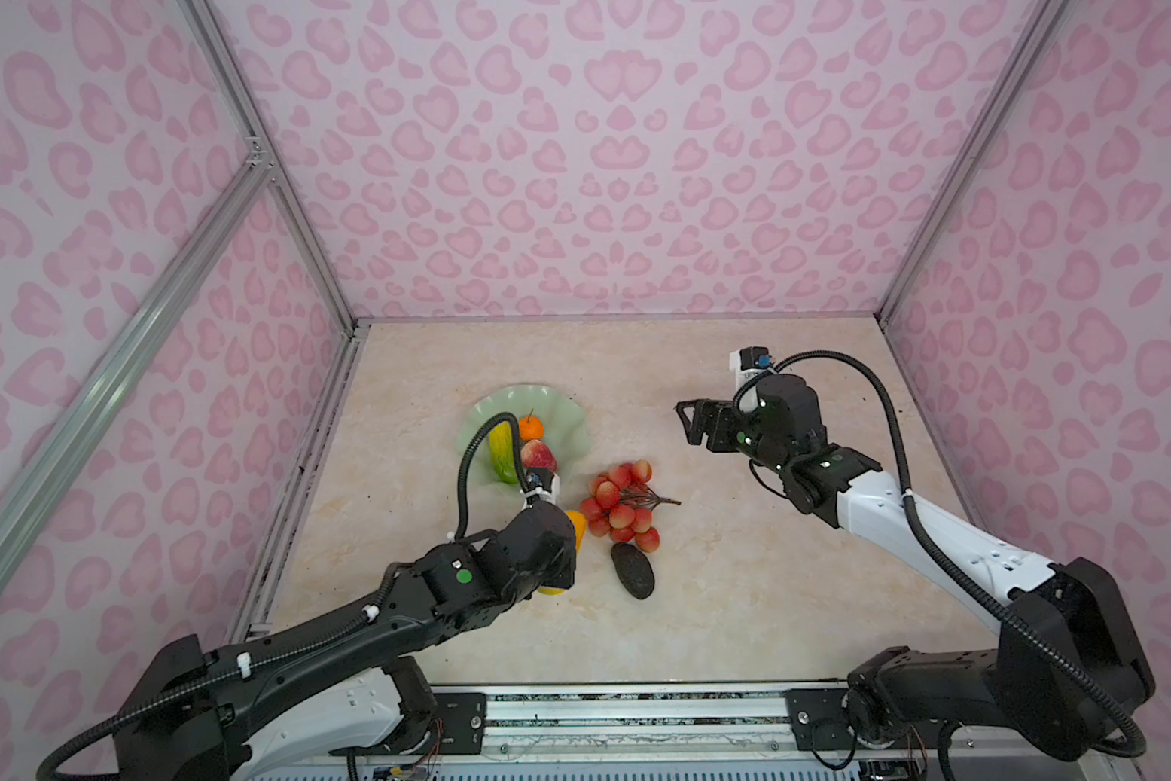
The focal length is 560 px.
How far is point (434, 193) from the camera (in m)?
1.041
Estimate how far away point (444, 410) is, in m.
1.088
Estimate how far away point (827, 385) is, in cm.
112.0
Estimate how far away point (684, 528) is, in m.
0.930
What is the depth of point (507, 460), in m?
0.967
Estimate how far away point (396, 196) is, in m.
1.043
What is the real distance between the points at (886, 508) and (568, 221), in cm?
75.7
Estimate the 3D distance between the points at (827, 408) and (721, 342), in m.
0.248
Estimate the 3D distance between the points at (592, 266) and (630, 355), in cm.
20.1
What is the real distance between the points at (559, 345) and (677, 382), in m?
0.258
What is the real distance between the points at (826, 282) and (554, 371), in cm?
61.4
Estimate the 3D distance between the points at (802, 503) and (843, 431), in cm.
48.6
